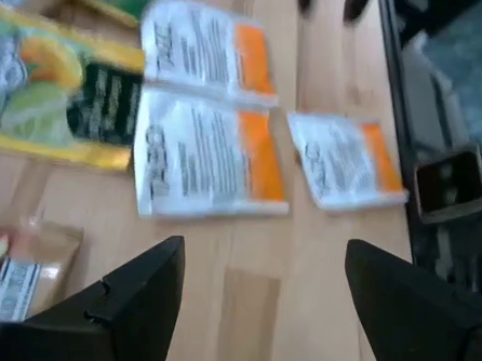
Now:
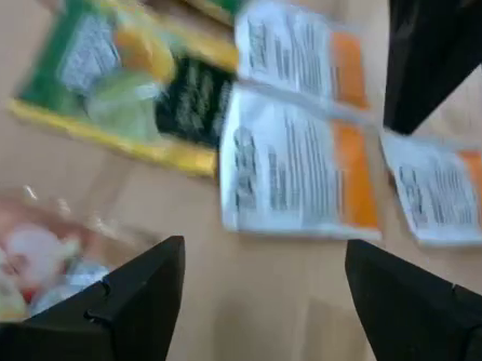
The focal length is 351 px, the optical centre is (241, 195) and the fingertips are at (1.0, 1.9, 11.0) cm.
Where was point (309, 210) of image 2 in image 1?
[218, 192]
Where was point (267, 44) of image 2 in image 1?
[173, 44]
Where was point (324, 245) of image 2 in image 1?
[234, 220]
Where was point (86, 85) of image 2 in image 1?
out of view
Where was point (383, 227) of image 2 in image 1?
[290, 199]
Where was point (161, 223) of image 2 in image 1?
[82, 217]
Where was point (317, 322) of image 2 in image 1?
[232, 287]
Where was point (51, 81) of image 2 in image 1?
out of view
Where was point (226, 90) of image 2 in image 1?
[135, 91]
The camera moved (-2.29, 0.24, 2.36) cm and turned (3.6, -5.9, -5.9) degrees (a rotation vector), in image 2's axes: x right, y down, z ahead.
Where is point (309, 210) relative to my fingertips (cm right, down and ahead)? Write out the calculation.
In image 1: (218, 192)
Lens distortion: small
With the camera's turn undone = (218, 192) rotated by (-3.6, 5.9, 5.9) degrees = (253, 214)
Disparity in x = 253 - 309 = -56 px
Pixels from centre = 253 - 241 = 12 px
Depth = (focal length * move right - pixels from centre * move ahead) / disparity = (351 * (-2.29) - 12 * 2.36) / (-56) = (-803.79 - 28.32) / (-56) = -832.11 / (-56) = 14.9 cm
Right of the camera = (x - centre x) * depth / focal length = (309 - 241) * 14.9 / 351 = 2.9 cm
Down from the camera = (y - centre y) * depth / focal length = (210 - 195) * 14.9 / 351 = 0.6 cm
From the fingertips = (right, down, depth) - fingertips = (2.9, 0.6, 14.9) - (1.0, 1.9, 11.0) = (1.9, -1.3, 3.9) cm
Between the fingers? no
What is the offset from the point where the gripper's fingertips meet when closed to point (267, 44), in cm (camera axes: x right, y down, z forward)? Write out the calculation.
In image 1: (173, 44)
Lens distortion: small
With the camera's turn undone = (173, 44) rotated by (-3.6, 5.9, 5.9) degrees = (225, 67)
Disparity in x = 225 - 267 = -42 px
Pixels from centre = 225 - 241 = -16 px
Depth = (focal length * move right - pixels from centre * move ahead) / disparity = (351 * (-2.29) - (-16) * 2.36) / (-42) = (-803.79 - (-37.76)) / (-42) = -766.03 / (-42) = 18.2 cm
Right of the camera = (x - centre x) * depth / focal length = (267 - 241) * 18.2 / 351 = 1.3 cm
Down from the camera = (y - centre y) * depth / focal length = (44 - 195) * 18.2 / 351 = -7.8 cm
From the fingertips = (right, down, depth) - fingertips = (1.3, -7.8, 18.2) - (1.0, 1.9, 11.0) = (0.3, -9.7, 7.2) cm
Between the fingers? no
